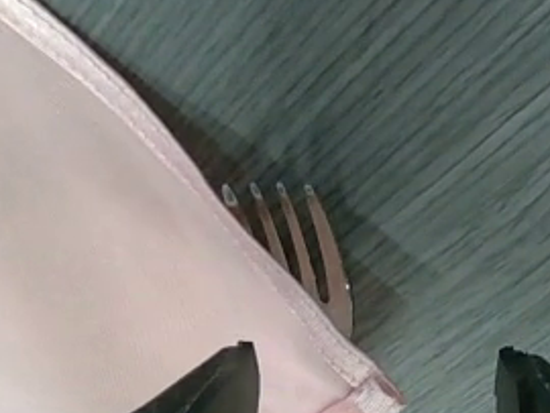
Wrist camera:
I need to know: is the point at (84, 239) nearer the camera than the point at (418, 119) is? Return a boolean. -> false
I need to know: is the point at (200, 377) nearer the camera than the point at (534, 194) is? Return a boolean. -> true
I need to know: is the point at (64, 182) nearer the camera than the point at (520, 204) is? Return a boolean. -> false
